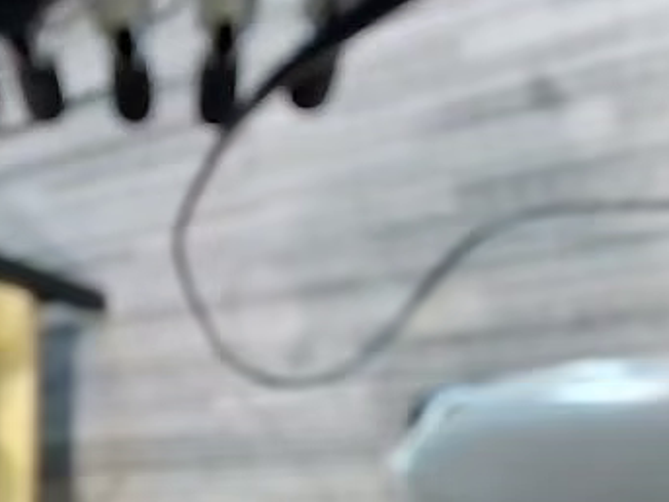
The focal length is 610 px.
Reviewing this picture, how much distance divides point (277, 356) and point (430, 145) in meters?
0.271

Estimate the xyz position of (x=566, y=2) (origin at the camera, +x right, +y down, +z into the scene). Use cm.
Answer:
(23.0, -25.5, 69.4)

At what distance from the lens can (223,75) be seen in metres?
0.137

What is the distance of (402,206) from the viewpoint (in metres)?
0.668

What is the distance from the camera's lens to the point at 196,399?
655mm

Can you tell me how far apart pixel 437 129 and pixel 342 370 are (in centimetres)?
26.8

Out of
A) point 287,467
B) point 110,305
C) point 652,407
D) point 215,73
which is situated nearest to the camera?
point 215,73

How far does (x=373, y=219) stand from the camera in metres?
0.670

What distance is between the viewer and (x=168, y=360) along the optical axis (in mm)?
669

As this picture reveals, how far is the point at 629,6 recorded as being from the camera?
0.684 meters

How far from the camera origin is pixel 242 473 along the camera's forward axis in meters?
0.631

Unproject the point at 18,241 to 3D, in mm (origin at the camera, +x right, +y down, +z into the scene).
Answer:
(-406, -11, 735)

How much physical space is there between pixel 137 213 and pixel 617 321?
496 millimetres

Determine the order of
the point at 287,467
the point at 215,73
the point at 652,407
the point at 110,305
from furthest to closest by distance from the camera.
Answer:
the point at 110,305
the point at 287,467
the point at 652,407
the point at 215,73

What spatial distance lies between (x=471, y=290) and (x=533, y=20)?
0.956 ft

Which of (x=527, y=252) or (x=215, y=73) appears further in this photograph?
(x=527, y=252)

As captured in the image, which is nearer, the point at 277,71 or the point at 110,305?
the point at 277,71

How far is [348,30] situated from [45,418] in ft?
2.297

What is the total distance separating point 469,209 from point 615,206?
121 mm

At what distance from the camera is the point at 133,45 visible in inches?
4.82

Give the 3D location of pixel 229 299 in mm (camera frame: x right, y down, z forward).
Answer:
(-115, 54, 675)

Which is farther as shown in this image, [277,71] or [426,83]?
[426,83]

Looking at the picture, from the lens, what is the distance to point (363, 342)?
2.111 feet
